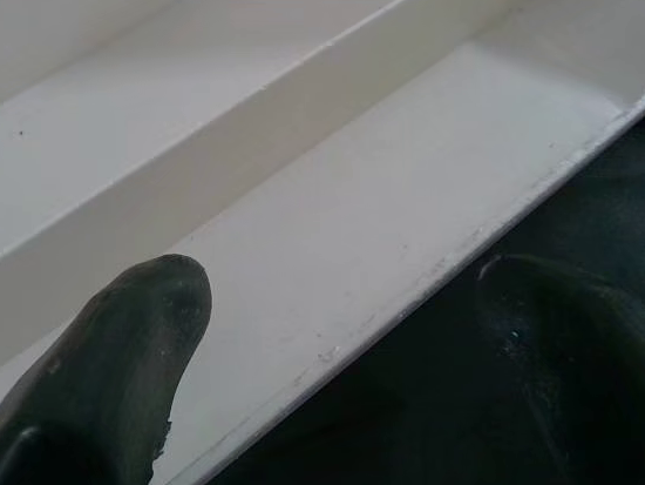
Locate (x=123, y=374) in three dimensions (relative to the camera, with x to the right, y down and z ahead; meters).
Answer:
(-0.027, 0.018, 0.063)

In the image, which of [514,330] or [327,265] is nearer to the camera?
[514,330]

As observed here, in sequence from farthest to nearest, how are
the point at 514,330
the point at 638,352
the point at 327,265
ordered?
the point at 327,265 → the point at 514,330 → the point at 638,352

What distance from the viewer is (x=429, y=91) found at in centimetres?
18.0

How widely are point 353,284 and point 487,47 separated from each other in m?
0.11

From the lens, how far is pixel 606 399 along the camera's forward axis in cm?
6.5

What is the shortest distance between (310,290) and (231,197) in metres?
0.04

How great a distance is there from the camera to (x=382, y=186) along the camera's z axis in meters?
0.16

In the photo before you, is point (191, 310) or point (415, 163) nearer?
point (191, 310)

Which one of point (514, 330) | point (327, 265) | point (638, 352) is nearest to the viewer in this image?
point (638, 352)

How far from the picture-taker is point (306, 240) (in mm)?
150

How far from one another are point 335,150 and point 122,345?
0.12m

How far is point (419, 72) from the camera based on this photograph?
0.603 ft

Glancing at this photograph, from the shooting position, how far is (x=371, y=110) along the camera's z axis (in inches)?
7.00

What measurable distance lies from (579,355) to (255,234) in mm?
103

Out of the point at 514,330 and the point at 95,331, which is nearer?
the point at 95,331

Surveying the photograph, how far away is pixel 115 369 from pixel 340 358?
65mm

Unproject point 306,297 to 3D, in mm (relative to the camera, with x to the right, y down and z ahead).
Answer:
(-4, 16, 136)

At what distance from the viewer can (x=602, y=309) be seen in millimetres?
71

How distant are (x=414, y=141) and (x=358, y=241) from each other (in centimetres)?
4.6

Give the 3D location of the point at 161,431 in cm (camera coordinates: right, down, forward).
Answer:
(-2.7, 3.1, 7.7)

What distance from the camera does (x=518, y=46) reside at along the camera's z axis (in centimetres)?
18.4

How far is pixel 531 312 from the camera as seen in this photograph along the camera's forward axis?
0.280ft
